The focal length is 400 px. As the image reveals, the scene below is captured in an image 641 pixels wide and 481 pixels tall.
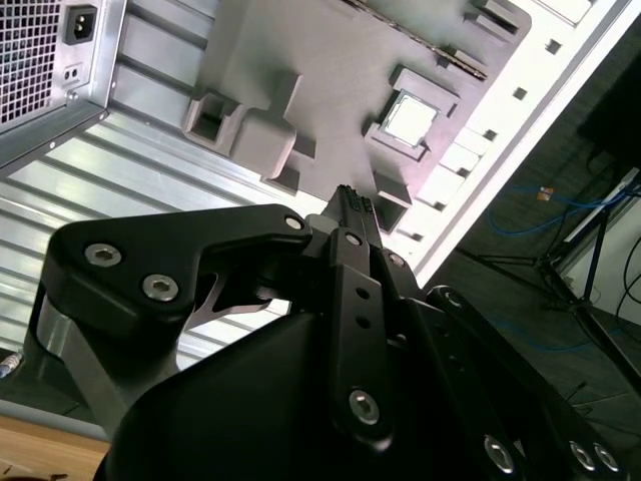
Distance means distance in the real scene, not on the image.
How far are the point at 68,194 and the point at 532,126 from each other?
0.441 m

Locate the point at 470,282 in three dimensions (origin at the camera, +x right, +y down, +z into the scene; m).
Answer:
(0.574, 0.166, 1.506)

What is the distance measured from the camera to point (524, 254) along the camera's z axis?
143.8 cm

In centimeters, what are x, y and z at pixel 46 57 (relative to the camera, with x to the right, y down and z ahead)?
(-17.6, -11.6, 25.2)

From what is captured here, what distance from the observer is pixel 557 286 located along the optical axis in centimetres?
120.0

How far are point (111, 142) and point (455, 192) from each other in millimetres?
324

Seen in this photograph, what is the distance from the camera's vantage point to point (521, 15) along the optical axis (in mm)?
282

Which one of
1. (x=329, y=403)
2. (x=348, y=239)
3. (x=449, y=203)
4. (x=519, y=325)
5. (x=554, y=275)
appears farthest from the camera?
(x=519, y=325)

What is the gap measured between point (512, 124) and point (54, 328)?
36.8 cm

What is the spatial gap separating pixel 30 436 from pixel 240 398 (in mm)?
1199

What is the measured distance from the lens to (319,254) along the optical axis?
0.388 feet

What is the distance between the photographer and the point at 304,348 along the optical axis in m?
0.080

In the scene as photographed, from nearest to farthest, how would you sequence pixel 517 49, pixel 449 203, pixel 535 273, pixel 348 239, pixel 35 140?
pixel 348 239 < pixel 35 140 < pixel 517 49 < pixel 449 203 < pixel 535 273

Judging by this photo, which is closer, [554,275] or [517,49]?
[517,49]

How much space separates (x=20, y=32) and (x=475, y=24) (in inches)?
11.60

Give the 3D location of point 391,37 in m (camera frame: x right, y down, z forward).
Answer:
(0.055, -0.155, 0.303)

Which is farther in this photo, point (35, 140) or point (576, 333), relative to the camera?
point (576, 333)

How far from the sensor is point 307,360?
0.078 m

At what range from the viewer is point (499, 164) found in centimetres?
36.7

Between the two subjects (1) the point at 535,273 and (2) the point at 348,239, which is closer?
(2) the point at 348,239

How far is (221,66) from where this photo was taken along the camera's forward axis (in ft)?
1.043

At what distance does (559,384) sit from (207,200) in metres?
2.025

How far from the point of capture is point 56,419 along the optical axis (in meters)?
1.011
